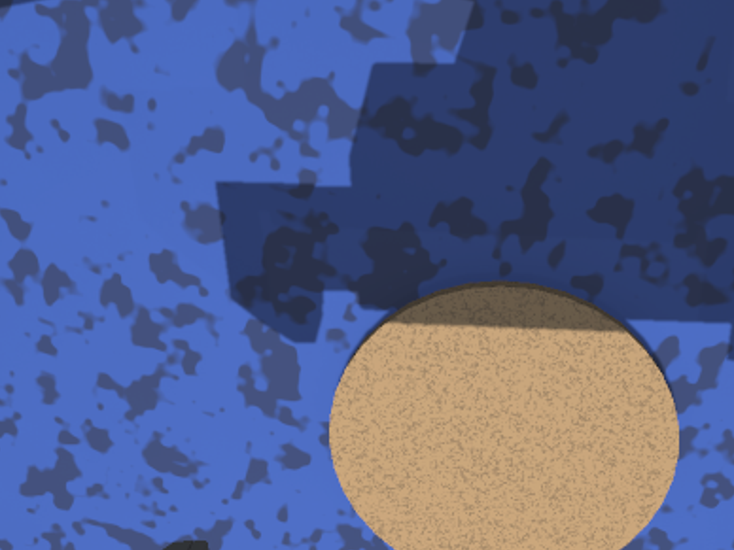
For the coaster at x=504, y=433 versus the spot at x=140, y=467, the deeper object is the spot at x=140, y=467.
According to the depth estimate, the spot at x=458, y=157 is 146 mm from the camera.
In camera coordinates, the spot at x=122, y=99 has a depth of 156 mm.
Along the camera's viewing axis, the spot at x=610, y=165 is 141 mm out.
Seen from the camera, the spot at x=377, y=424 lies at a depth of 171 mm.
